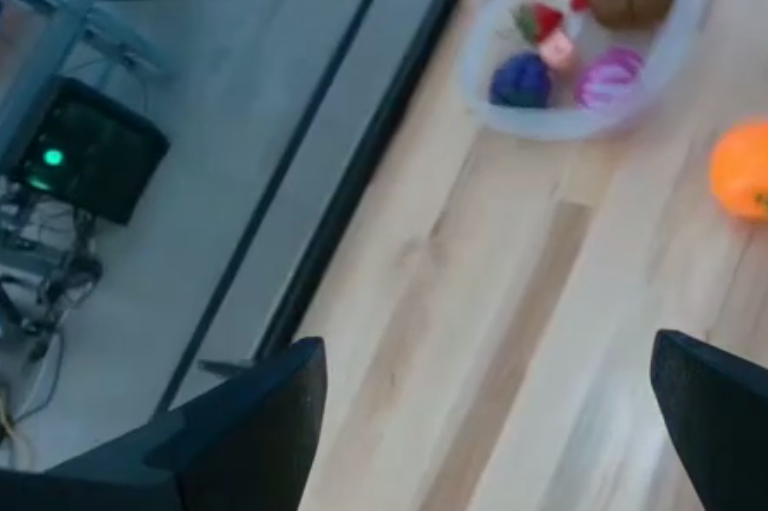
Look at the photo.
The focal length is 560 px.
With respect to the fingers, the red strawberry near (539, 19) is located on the right.
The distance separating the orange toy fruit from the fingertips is 0.267 m.
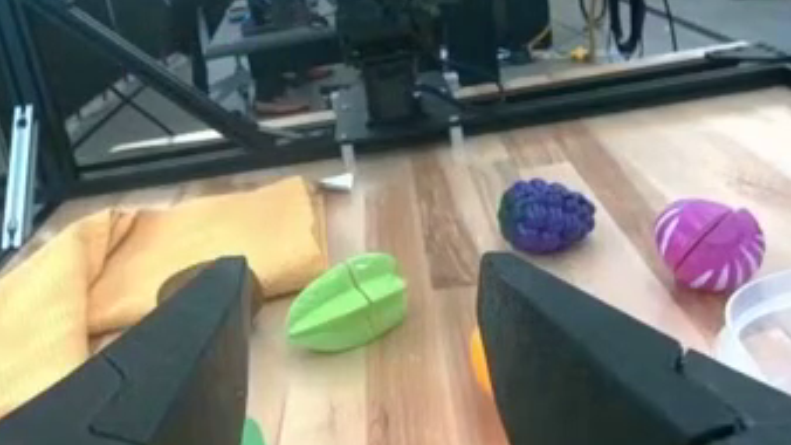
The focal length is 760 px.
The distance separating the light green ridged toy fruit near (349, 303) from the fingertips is 0.332 m.
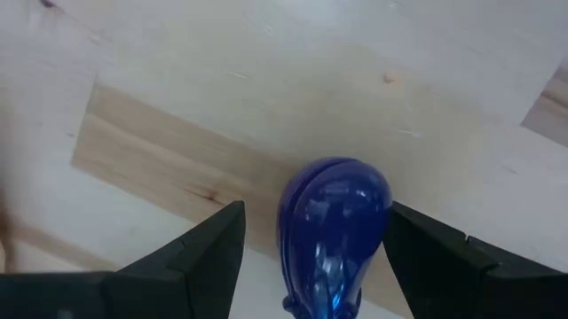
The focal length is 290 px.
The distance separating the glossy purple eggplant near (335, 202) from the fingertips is 0.022 m.
